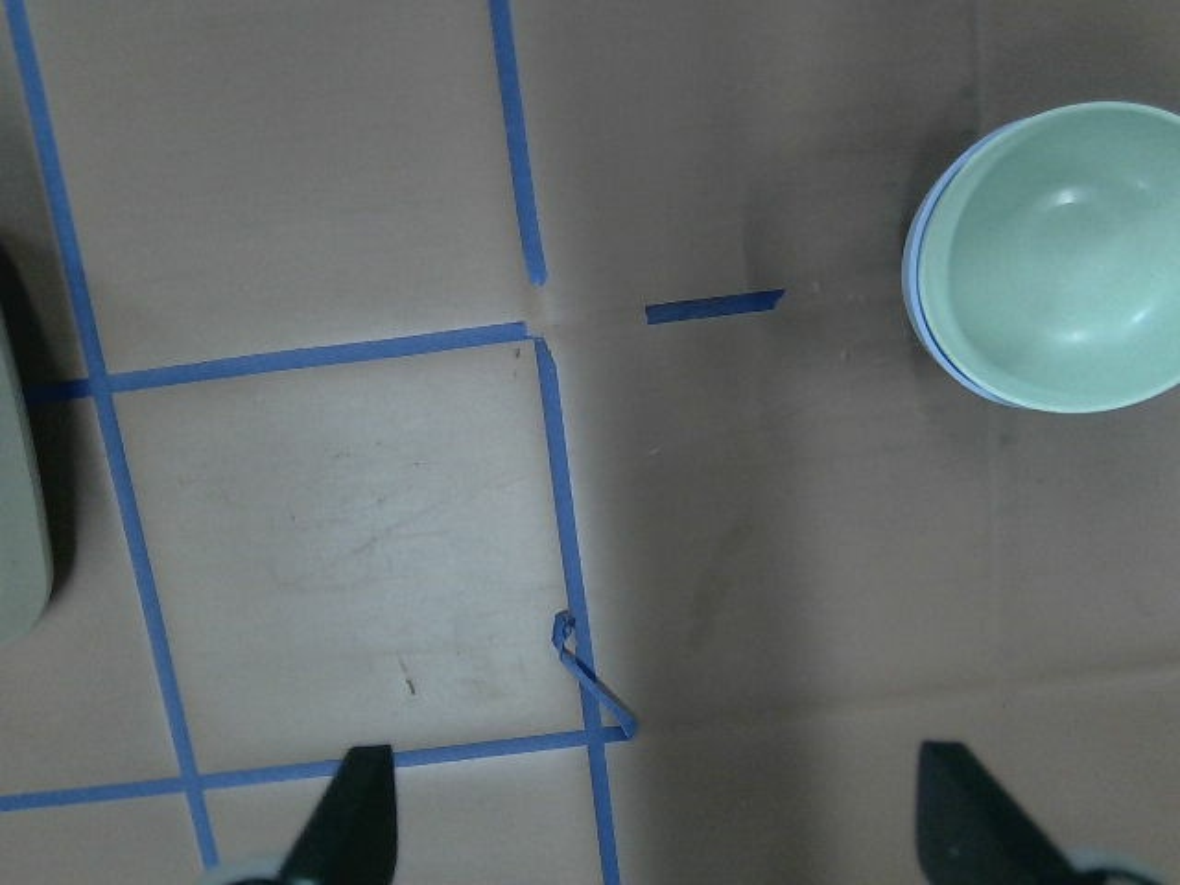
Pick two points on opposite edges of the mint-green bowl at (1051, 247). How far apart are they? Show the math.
True span ≈ 13.5 cm
Edge pixels: (1049, 113), (1049, 410)
Span in the image = 410 - 113 = 297 px
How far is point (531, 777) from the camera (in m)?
0.506
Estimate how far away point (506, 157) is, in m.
0.439
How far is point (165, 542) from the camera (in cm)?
47.6
